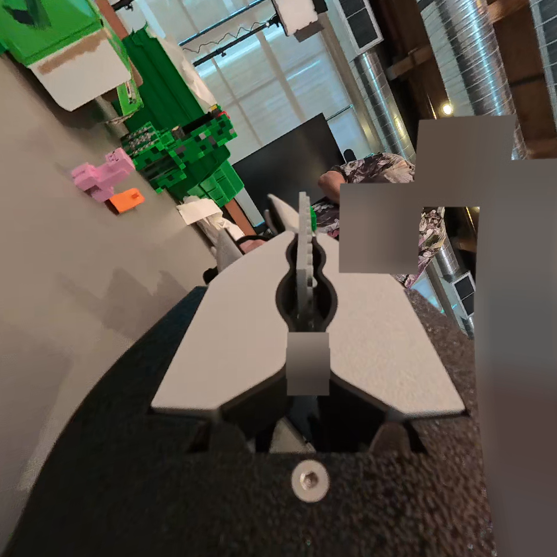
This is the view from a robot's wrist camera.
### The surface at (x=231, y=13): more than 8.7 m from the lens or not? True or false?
false

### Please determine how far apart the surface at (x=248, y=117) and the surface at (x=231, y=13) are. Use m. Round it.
~1.1 m

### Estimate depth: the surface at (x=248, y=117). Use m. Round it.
~4.0 m

